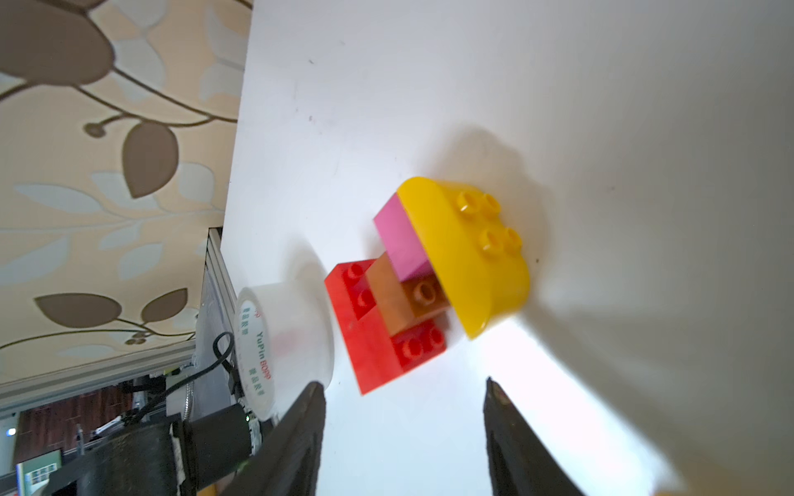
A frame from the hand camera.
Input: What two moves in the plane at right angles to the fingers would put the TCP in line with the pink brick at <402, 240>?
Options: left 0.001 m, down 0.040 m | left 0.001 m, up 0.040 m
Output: left 0.001 m, up 0.040 m
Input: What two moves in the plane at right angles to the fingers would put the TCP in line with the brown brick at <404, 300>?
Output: Left 0.000 m, up 0.019 m.
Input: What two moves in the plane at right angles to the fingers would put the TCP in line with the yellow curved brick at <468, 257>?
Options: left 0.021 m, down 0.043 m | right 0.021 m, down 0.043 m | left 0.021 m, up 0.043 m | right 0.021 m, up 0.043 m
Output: right 0.021 m, up 0.043 m
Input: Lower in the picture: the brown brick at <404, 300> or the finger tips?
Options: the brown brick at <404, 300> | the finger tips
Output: the finger tips
